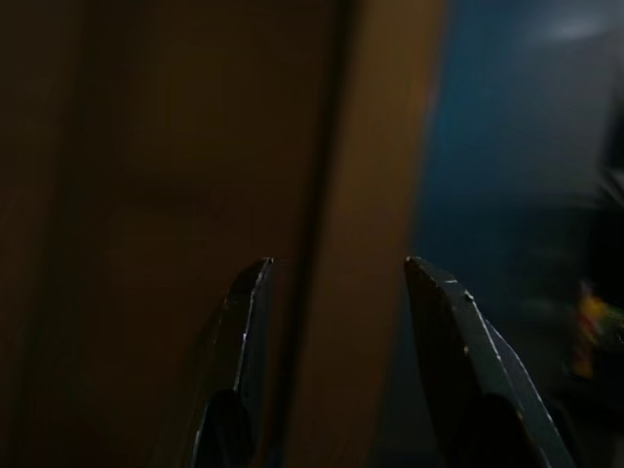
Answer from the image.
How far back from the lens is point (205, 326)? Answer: 80mm
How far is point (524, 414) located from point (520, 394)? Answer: 4mm
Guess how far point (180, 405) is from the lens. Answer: 66mm
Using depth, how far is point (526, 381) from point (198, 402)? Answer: 55mm
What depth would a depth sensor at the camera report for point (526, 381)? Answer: 67mm
